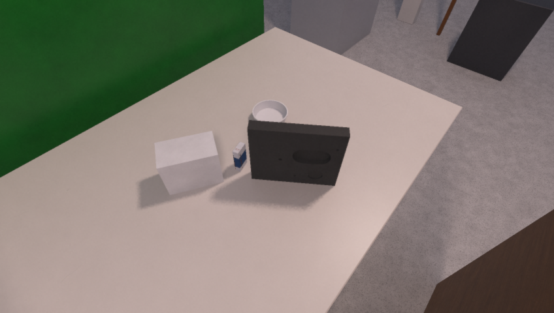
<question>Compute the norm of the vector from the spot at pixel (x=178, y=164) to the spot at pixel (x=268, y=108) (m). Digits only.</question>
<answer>0.298</answer>
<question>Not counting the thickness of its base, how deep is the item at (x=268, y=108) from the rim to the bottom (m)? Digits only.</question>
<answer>0.020</answer>
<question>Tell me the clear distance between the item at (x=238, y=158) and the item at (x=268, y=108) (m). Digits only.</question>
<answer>0.102</answer>
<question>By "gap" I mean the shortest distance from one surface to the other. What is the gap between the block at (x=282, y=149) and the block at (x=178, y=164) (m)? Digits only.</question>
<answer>0.056</answer>
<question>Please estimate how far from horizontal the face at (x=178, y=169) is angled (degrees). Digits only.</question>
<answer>90</answer>
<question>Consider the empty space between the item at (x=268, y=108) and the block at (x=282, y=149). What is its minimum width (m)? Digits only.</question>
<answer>0.119</answer>
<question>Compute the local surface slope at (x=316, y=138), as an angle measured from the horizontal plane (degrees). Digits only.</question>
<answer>90</answer>
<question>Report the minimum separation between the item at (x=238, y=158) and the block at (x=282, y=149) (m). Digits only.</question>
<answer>0.022</answer>
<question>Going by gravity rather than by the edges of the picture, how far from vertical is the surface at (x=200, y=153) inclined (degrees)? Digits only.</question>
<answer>90</answer>
